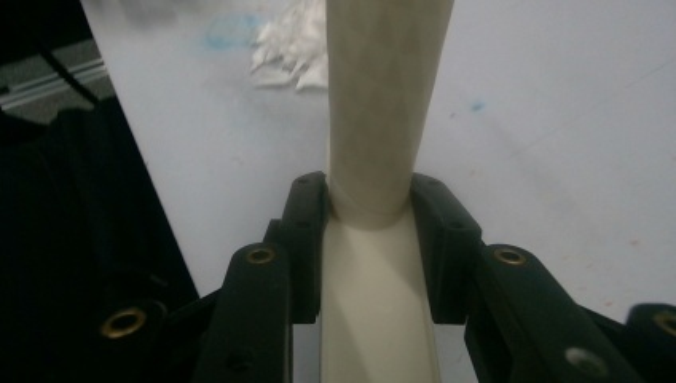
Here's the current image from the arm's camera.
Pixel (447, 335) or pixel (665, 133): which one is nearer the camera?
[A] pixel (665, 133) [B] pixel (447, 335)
B
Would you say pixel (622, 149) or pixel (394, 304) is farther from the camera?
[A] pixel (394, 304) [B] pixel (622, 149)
B
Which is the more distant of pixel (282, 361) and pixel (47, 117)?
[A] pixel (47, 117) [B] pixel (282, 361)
A
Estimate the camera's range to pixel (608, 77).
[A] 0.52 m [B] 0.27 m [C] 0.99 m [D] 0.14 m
B
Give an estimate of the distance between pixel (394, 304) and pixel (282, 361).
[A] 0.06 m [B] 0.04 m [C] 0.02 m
B
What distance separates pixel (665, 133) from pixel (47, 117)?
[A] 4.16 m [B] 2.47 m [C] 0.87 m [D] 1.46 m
D
